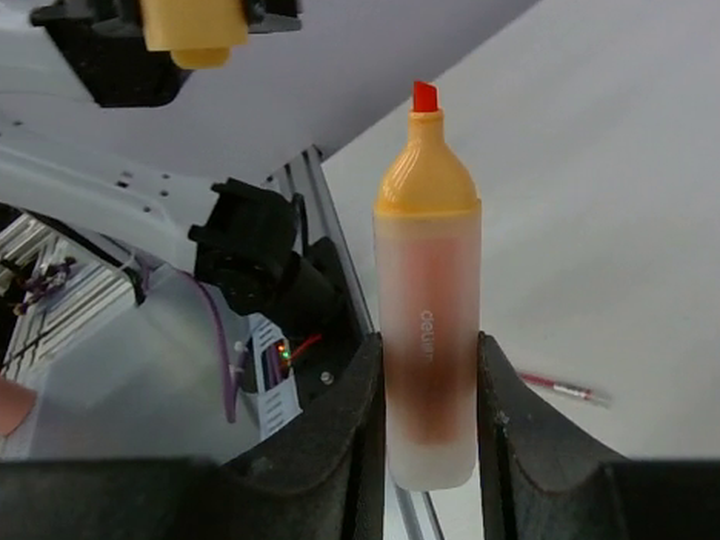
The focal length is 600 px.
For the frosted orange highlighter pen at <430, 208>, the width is 2 centimeters.
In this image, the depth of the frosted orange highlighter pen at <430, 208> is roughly 12 centimeters.
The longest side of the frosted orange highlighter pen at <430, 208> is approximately 9 centimeters.
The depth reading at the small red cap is 12 centimeters.
